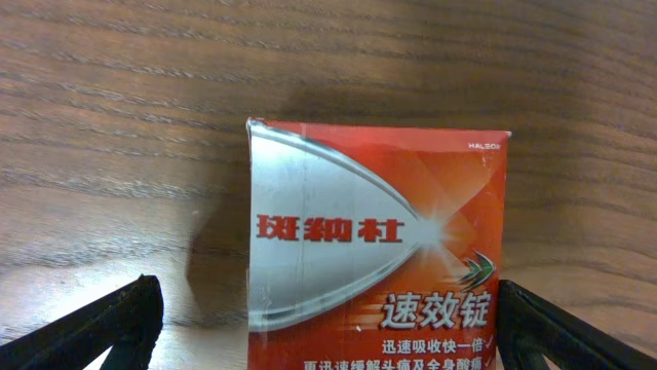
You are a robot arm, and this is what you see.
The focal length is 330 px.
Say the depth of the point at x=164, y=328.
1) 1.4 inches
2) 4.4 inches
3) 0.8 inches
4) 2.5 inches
2
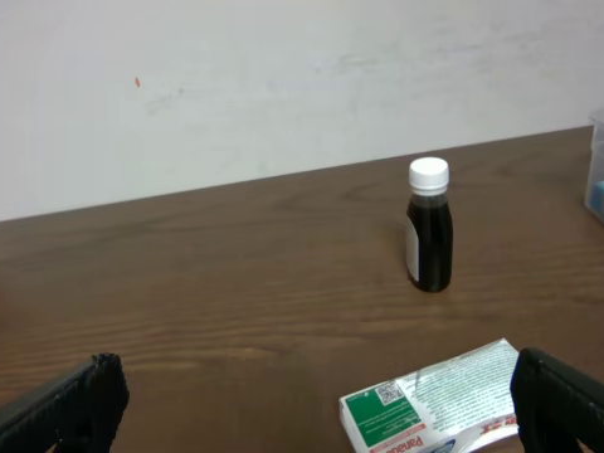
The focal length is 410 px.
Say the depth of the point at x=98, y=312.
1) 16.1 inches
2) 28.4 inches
1
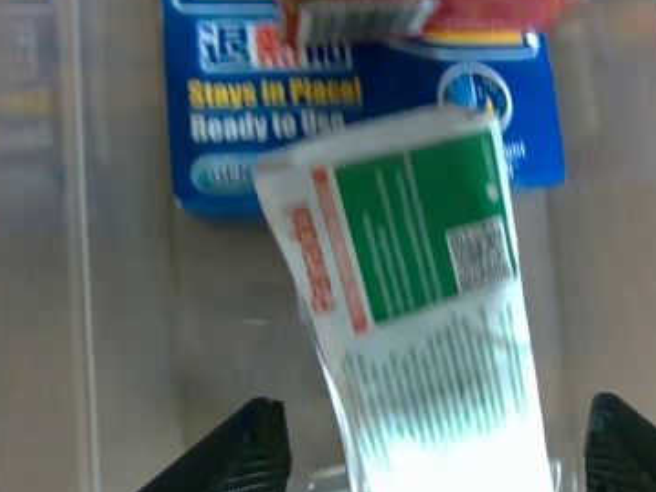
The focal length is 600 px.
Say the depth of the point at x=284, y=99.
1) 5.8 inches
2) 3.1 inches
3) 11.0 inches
1
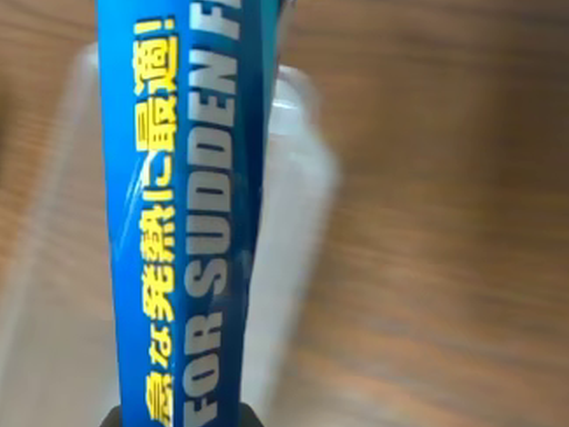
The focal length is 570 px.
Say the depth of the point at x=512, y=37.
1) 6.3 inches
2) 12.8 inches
2
